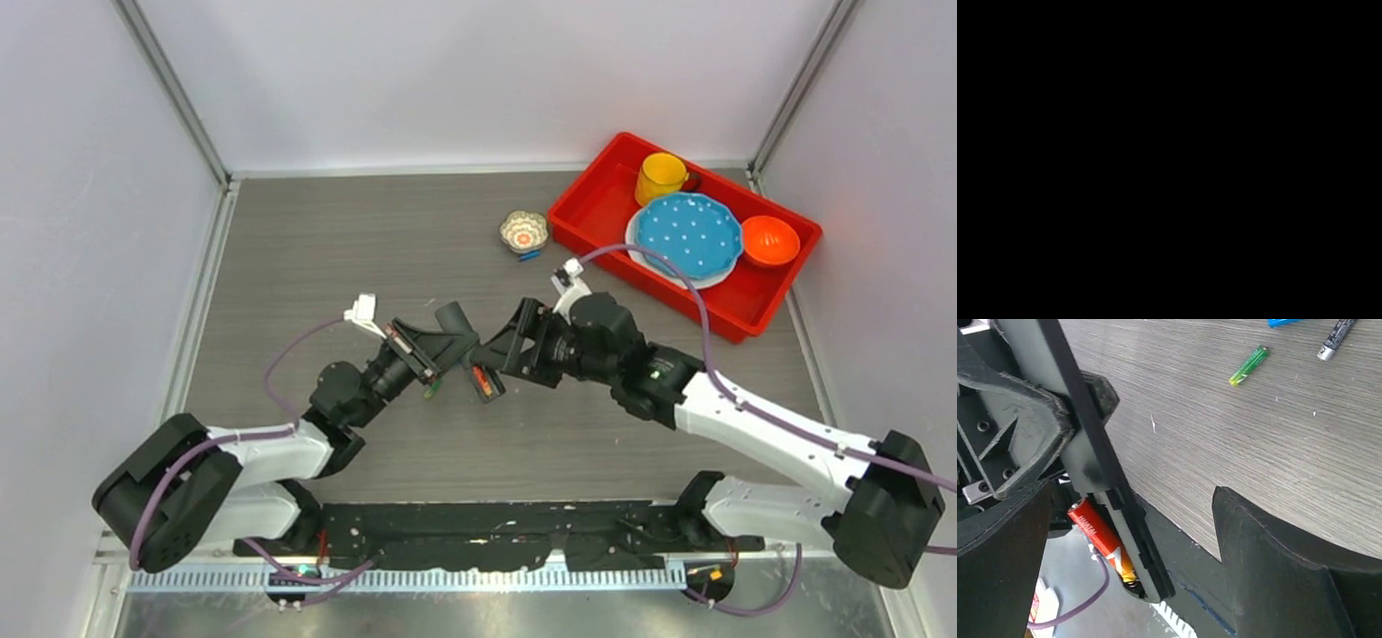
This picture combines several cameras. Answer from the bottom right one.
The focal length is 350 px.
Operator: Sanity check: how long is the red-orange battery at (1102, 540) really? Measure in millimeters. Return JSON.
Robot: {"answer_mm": 46}
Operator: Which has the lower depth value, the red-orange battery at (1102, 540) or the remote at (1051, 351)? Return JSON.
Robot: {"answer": "remote"}
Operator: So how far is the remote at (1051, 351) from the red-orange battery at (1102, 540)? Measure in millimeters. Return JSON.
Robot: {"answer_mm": 83}
